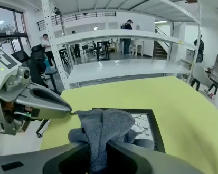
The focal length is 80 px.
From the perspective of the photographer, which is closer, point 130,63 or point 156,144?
point 156,144

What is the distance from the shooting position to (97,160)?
7.5 cm

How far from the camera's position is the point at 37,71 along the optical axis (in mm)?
909

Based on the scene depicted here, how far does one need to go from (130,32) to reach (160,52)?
396.4 cm

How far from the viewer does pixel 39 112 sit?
103 millimetres

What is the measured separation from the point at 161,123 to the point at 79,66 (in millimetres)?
1162

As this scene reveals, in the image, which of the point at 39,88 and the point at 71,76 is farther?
the point at 71,76

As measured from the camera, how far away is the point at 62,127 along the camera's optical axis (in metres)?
0.156

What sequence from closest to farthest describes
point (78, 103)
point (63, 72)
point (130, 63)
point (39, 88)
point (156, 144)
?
point (156, 144) → point (39, 88) → point (78, 103) → point (63, 72) → point (130, 63)

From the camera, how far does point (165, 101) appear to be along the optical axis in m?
0.239

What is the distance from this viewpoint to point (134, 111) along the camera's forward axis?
195 mm

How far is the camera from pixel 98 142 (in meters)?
0.081

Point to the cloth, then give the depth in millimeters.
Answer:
(103,125), 99 millimeters

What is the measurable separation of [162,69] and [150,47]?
3.099 meters

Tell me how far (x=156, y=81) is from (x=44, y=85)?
52.08 inches

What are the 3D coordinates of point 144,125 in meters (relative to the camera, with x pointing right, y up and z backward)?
(0.083, -0.084, -0.160)

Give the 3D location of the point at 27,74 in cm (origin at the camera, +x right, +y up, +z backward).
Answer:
(-16.5, 3.4, -11.7)

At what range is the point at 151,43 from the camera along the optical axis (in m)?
3.231
